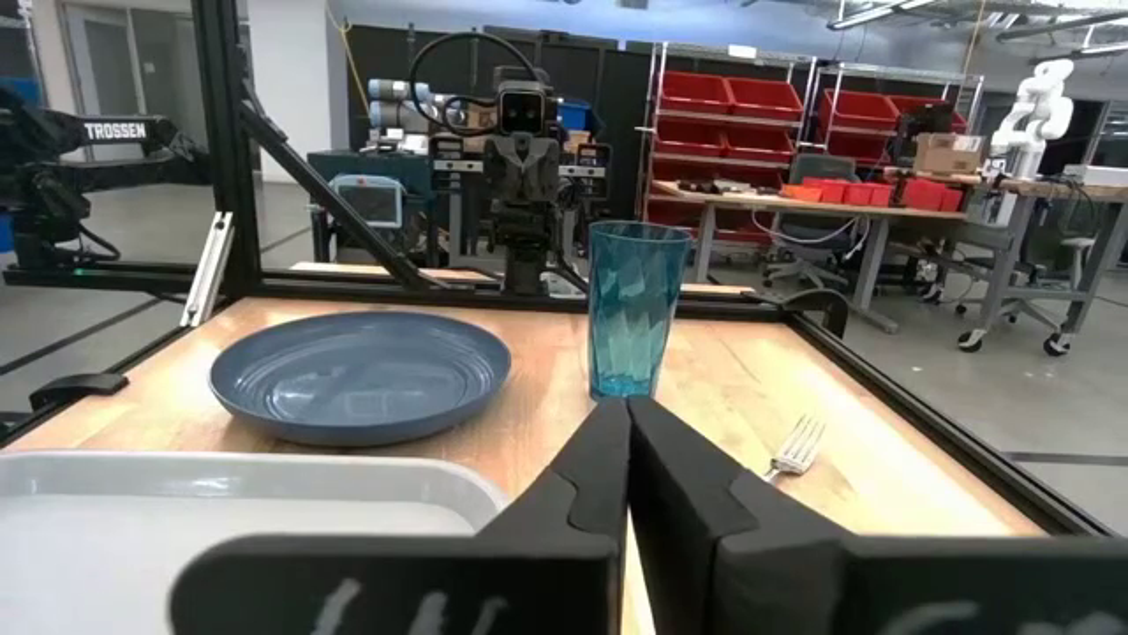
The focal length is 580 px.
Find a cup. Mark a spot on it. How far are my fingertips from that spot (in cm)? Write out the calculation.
Where the fingertips would meet: pixel (622, 419), depth ≈ 10.9 cm
Cup: pixel (635, 307), depth ≈ 47.4 cm
Ahead = object depth − fingertip depth = 47.4 − 10.9 = 36.5 cm
Right of the fingertips ≈ 4.6 cm
Down from the fingertips ≈ -2.9 cm
Total distance = √(ahead² + right² + down²) = √(36.5² + 4.6² + (-2.9)²) = 36.9 cm
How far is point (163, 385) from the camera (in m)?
0.49
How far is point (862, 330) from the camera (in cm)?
320.4
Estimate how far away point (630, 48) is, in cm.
347.4
